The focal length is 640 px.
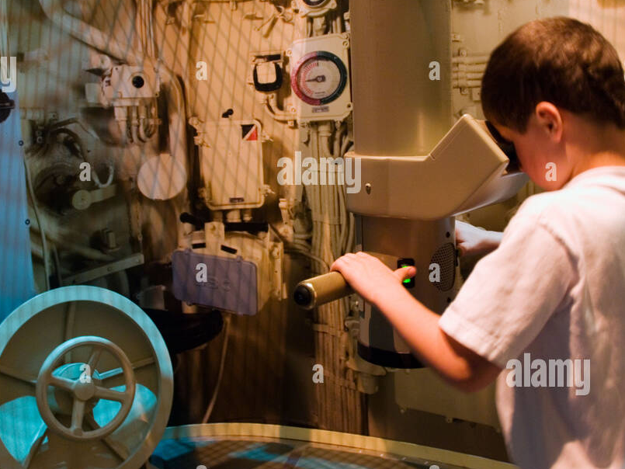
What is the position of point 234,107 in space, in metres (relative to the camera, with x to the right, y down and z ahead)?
(-0.37, -0.59, 2.97)

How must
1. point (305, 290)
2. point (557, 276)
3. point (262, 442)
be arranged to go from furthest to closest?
point (262, 442), point (305, 290), point (557, 276)

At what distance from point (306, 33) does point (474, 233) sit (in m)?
1.50

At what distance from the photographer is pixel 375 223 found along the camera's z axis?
1.57m

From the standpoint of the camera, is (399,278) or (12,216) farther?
(12,216)

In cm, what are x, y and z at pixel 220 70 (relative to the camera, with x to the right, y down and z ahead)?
(-43, -76, 295)

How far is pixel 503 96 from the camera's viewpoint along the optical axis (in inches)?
47.8

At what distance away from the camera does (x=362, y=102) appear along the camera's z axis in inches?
59.9

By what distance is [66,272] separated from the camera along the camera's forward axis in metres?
2.85

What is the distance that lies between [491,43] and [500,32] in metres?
0.05

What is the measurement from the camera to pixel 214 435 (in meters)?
2.94

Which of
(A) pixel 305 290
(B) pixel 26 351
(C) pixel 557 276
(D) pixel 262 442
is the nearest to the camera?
(C) pixel 557 276

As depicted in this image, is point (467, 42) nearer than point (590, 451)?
No

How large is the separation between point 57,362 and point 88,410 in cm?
24

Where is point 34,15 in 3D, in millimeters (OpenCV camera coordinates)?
(-1149, -905, 2625)

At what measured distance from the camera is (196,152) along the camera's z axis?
3.00 meters

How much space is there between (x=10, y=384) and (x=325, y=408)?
56.8 inches

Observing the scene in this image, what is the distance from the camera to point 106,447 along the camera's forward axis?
229 cm

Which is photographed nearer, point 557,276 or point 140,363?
point 557,276

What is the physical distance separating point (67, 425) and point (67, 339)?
0.97 ft

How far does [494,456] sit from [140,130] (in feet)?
6.92

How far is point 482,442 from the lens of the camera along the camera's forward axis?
9.17 ft

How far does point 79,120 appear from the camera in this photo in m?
2.75
